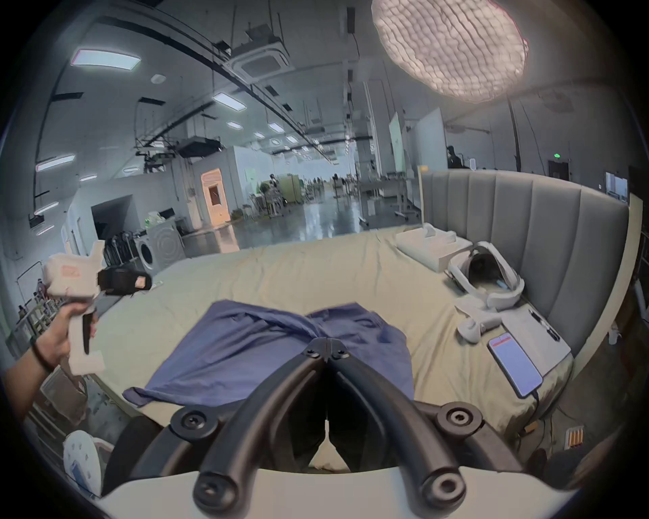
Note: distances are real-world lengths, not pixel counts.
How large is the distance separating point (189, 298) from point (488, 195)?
1.23 m

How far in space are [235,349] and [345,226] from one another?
10.277 feet

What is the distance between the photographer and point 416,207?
397.4 cm

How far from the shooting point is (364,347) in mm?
358

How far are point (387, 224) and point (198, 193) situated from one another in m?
7.36

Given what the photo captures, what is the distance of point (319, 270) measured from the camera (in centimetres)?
77.7

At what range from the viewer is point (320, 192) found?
262.41 inches

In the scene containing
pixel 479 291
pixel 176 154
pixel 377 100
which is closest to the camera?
pixel 479 291

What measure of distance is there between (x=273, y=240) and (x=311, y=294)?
9.502ft

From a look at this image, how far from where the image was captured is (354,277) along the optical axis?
677 mm

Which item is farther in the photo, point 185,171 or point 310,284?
point 185,171

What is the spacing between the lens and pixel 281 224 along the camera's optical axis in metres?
4.57

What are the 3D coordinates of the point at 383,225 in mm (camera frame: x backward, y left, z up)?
(-3025, -962, 566)

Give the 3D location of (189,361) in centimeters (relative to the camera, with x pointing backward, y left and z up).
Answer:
(-36.9, 34.5, -25.9)

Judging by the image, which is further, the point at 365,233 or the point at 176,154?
the point at 176,154

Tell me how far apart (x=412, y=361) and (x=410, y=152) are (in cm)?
432.0

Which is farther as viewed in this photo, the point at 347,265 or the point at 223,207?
the point at 223,207

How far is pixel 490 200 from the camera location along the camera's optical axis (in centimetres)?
47.0

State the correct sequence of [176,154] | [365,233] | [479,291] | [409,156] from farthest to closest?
[176,154], [409,156], [365,233], [479,291]

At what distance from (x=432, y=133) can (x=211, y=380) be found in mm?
3421

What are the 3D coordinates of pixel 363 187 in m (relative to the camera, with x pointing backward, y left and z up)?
(-3.088, -0.667, 1.225)

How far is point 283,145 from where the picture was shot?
6609 millimetres

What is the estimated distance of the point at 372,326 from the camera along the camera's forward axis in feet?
1.35
